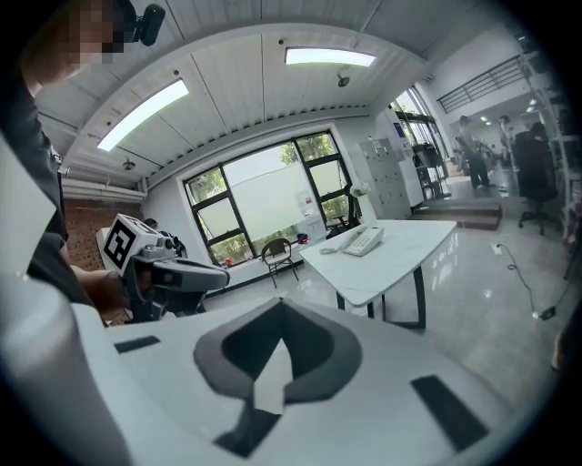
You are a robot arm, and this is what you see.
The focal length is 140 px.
[request] Taking depth into account, what's the distance between the telephone at x=364, y=239 and point x=195, y=159?
[reply] It's about 308 cm.
[request] Could you check if the telephone at x=364, y=239 is closer to the camera than 30 cm? Return a boolean.
[reply] false
[request] Please report the distance between the lens and point x=362, y=135.
[reply] I'd say 263 cm.
